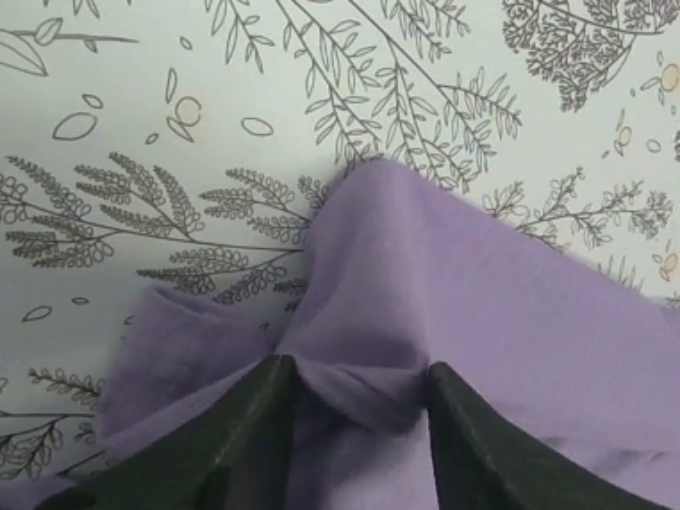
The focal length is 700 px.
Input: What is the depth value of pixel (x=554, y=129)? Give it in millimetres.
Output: approx. 211 mm
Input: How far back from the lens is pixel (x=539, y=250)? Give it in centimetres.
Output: approx. 21.4 cm
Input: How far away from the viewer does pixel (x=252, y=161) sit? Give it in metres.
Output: approx. 0.164 m
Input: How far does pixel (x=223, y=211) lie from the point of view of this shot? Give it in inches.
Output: approx. 6.5 in
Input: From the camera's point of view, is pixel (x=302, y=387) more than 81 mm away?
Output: yes
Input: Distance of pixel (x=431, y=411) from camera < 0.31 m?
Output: yes
